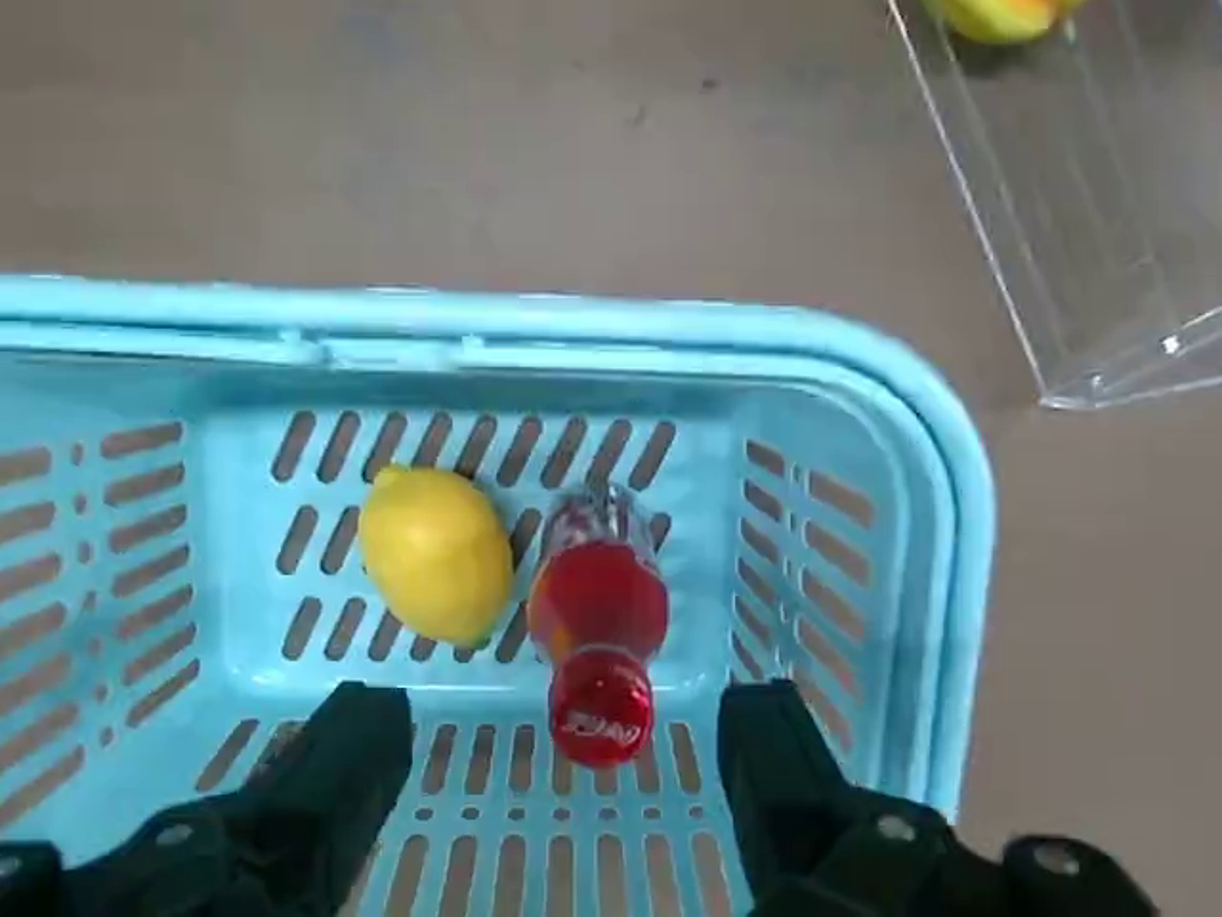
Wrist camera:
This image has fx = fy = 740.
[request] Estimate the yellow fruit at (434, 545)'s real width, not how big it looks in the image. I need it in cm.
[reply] 6.4 centimetres
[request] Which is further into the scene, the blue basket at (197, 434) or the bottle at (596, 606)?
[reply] The blue basket
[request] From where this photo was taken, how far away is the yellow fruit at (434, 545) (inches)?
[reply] 12.3 inches
